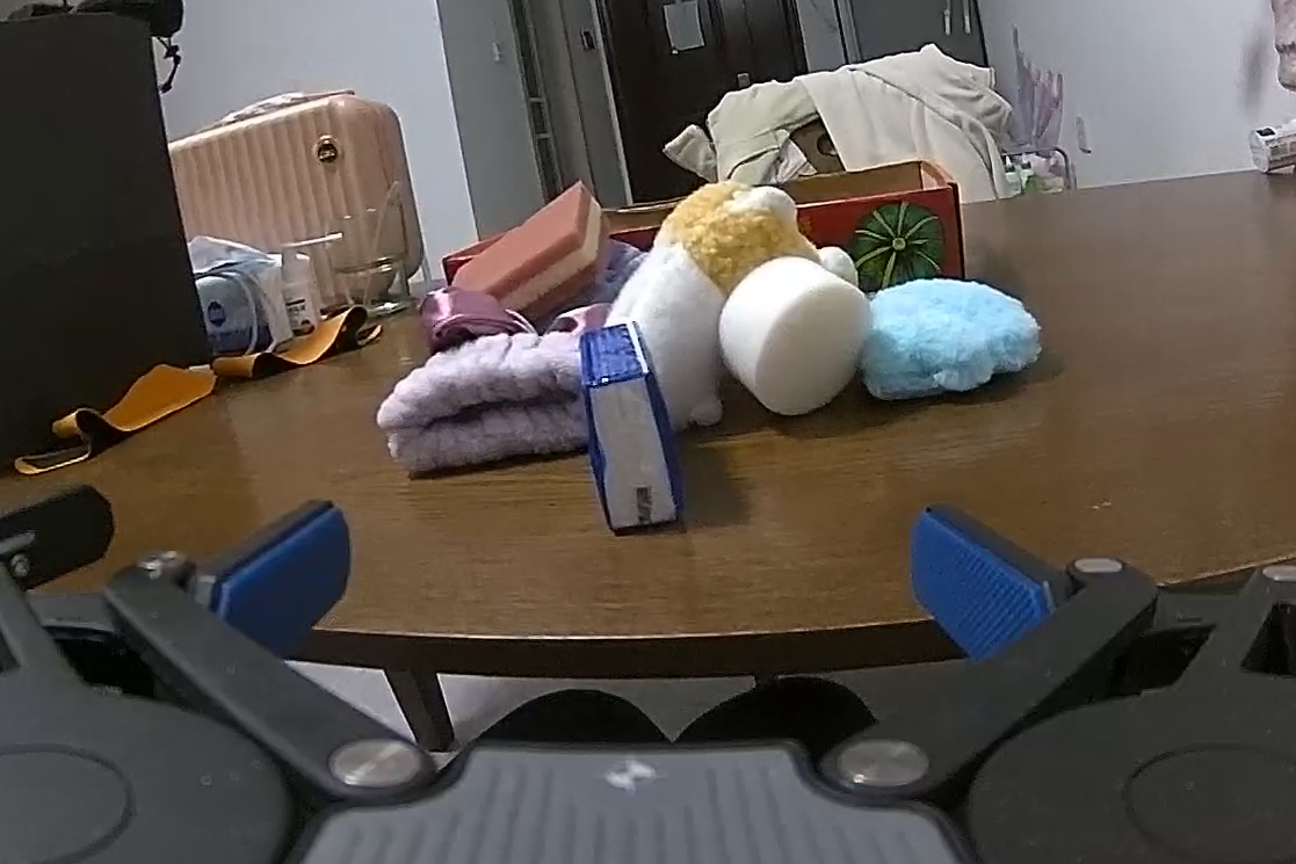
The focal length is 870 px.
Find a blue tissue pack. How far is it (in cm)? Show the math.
Pixel: (632, 428)
Endpoints: (586, 434), (670, 422)
Size in the image = sqrt((670 - 586)**2 + (434 - 422)**2) = 85 px
True size ~ 2.7 cm
Depth = focal length * true size / size in the image = 870 * 2.7 / 85 = 27.6 cm
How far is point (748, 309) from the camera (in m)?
0.340
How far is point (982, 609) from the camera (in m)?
0.108
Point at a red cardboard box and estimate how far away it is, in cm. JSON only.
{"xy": [911, 218], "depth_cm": 47.3}
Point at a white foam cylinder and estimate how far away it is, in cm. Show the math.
Pixel: (795, 335)
Endpoints: (742, 385), (847, 280)
Size in the image = sqrt((847 - 742)**2 + (385 - 280)**2) = 148 px
True size ~ 5.9 cm
Depth = focal length * true size / size in the image = 870 * 5.9 / 148 = 34.7 cm
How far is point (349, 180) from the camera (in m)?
0.879
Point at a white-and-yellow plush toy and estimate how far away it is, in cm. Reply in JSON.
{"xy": [708, 270], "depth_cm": 35.8}
